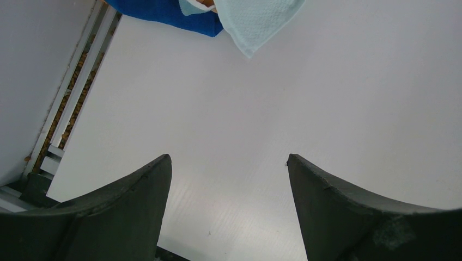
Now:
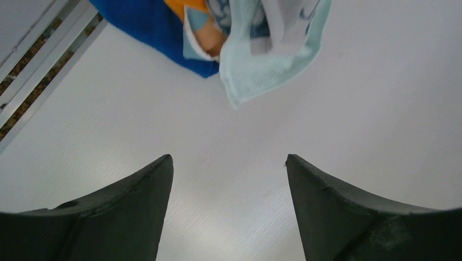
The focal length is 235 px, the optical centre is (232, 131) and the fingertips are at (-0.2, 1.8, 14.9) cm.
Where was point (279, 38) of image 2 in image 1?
out of view
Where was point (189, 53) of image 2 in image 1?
[186, 7]
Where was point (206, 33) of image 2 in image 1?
out of view
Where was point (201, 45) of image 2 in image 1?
out of view
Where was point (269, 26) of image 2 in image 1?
out of view
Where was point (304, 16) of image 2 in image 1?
out of view
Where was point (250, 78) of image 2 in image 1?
[256, 24]
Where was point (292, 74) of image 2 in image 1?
[296, 9]
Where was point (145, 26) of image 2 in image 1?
[147, 2]
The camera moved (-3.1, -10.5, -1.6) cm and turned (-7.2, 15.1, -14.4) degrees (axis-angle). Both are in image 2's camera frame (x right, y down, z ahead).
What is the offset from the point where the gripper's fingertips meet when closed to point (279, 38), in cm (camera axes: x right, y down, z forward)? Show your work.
In image 1: out of view, so can't triangulate
Depth by eye ≈ 20.7 cm
Right of the camera = (x − centre x) × depth ÷ focal length = (279 − 232) × 20.7 ÷ 235 = 4.1 cm
Down from the camera = (y − centre y) × depth ÷ focal length = (38 − 131) × 20.7 ÷ 235 = -8.2 cm
From the fingertips = (right, down, depth) − fingertips = (4.1, -8.2, 20.7) − (-0.2, 1.8, 14.9) = (4.3, -10.0, 5.8) cm
Between the fingers? no
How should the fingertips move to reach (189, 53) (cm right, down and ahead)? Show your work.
In image 1: (186, 7)
Lens distortion: small
Corrected for the turn = (186, 7) rotated by (7.2, -15.1, 14.4) degrees = (153, -63)
Disparity in y = -63 − 53 = -116 px
Pixels from centre = -63 − 131 = -194 px
Depth = (focal length × move down − pixels from centre × move ahead) ÷ disparity = (235 × (-10.5) − (-194) × (-1.6)) ÷ (-116) = (-2467.5 − 310.4) ÷ (-116) = -2777.9 ÷ (-116) = 23.9 cm
Right of the camera = (x − centre x) × depth ÷ focal length = (189 − 232) × 23.9 ÷ 235 = -4.4 cm
Down from the camera = (y − centre y) × depth ÷ focal length = (53 − 131) × 23.9 ÷ 235 = -7.9 cm
From the fingertips = (right, down, depth) − fingertips = (-4.4, -7.9, 23.9) − (-0.2, 1.8, 14.9) = (-4.2, -9.7, 9.0) cm
Between the fingers? no
